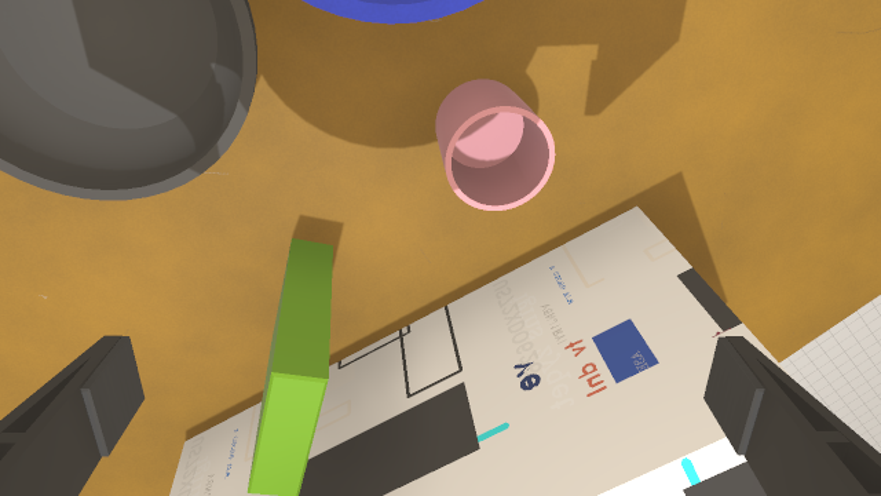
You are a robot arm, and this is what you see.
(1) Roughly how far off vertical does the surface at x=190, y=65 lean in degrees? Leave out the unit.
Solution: 90
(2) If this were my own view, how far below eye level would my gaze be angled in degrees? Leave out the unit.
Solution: 59
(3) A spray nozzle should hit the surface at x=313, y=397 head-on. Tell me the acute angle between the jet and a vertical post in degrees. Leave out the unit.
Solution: 1
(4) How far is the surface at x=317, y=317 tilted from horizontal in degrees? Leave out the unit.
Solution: 90
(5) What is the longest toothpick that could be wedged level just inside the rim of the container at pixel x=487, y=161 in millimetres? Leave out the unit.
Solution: 30
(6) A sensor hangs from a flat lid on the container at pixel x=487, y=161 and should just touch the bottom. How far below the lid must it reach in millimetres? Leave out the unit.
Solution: 28
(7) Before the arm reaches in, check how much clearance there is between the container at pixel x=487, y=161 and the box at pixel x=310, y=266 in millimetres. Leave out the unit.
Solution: 52
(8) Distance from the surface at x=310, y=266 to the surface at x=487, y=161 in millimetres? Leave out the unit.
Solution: 71
